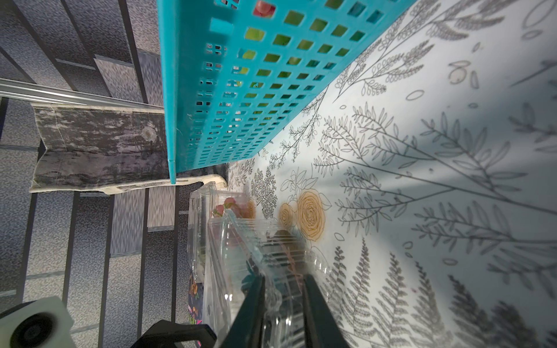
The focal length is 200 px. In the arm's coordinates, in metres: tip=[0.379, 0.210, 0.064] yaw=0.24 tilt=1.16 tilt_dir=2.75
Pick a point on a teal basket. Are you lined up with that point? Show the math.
Teal basket: at (248, 63)
Going straight down, the gripper lands at: (360, 268)
Offset right in the picture ≈ -0.001 m
Offset up in the picture ≈ 0.103 m
Picture right, in the arm's axes = (cos(yaw), sin(yaw)) = (cos(0.24), sin(0.24)) = (0.971, 0.238)
Picture up, in the arm's axes = (-sin(yaw), cos(yaw)) = (-0.238, 0.971)
Move = offset right × picture right + offset up × picture up = -0.001 × (0.971, 0.238) + 0.103 × (-0.238, 0.971) = (-0.025, 0.100) m
Target = tip + move = (0.379, 0.210) + (-0.025, 0.100) = (0.354, 0.310) m
Distance to move = √((-0.025)² + 0.100²) = 0.103 m
Lined up (within 0.02 m)? 0.103 ≥ 0.02, so no
